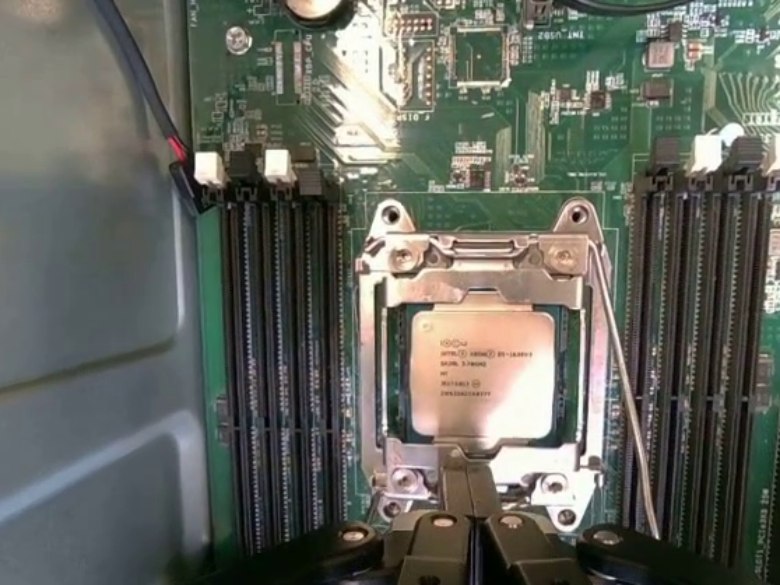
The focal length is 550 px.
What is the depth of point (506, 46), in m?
0.159
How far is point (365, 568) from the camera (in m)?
0.101
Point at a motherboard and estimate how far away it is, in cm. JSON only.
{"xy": [534, 119], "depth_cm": 16.1}
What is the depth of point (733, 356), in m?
0.162
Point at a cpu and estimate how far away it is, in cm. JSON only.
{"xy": [480, 371], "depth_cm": 16.3}
